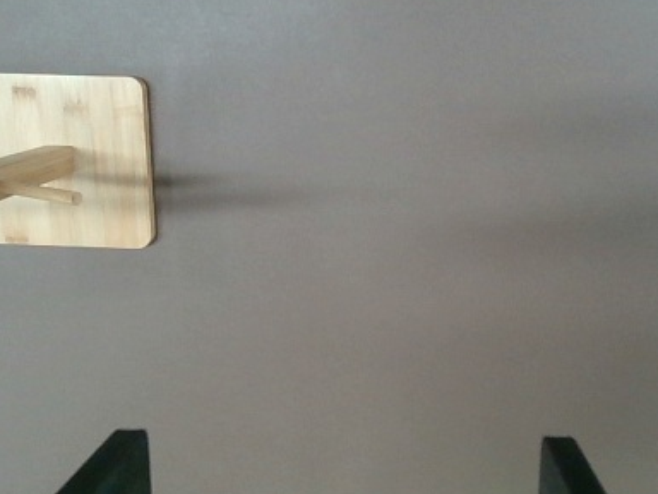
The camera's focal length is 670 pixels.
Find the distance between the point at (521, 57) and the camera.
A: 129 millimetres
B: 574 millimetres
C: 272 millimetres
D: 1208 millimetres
B

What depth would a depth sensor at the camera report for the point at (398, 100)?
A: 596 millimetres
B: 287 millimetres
A

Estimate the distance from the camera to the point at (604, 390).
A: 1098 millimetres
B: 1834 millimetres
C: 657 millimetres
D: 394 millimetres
C

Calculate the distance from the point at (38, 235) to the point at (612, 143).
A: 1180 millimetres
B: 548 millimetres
B

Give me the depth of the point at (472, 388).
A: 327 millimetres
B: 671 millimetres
B

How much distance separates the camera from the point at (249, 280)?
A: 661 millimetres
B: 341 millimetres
A

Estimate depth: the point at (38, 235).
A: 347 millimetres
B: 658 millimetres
B

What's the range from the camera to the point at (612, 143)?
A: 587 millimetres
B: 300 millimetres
A

